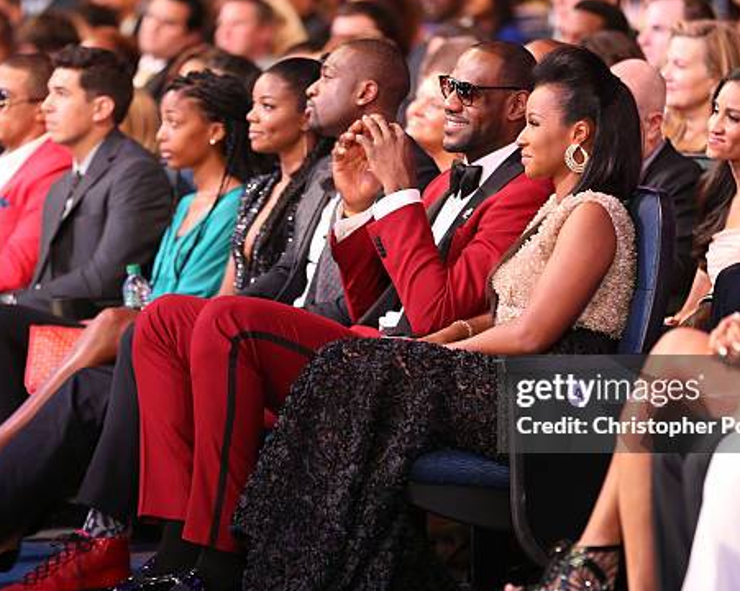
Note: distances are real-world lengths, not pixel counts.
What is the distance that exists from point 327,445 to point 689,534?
204 centimetres

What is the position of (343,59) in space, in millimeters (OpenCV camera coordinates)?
(-77, -692, 12185)

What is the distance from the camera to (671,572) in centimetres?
773

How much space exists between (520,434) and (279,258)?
3.25 m

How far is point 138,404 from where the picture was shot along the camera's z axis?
35.5ft

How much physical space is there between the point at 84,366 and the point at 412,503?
2.37m

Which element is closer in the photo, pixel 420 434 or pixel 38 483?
pixel 420 434

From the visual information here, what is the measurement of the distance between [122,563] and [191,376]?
2.81 feet

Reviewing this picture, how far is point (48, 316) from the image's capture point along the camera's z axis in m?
12.7

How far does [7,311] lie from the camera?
1262 cm

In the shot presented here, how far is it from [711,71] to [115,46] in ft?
17.0

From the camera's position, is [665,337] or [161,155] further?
[161,155]

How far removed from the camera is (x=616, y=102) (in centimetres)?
1003

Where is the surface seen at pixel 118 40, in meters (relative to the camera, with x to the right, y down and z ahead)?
(-1.09, -1.11, 17.99)

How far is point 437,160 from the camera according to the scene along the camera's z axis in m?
13.4

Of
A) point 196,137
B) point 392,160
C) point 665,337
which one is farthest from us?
point 196,137

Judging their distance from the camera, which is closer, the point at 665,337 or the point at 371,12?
the point at 665,337

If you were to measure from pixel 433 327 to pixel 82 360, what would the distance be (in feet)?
5.79

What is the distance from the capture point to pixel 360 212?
1148 centimetres

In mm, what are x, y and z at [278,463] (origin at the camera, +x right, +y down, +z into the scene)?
(-215, 394, 9708)

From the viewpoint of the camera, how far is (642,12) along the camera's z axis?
627 inches

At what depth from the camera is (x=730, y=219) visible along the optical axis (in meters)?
11.4

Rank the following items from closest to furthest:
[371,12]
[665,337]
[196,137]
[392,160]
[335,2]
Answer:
1. [665,337]
2. [392,160]
3. [196,137]
4. [371,12]
5. [335,2]
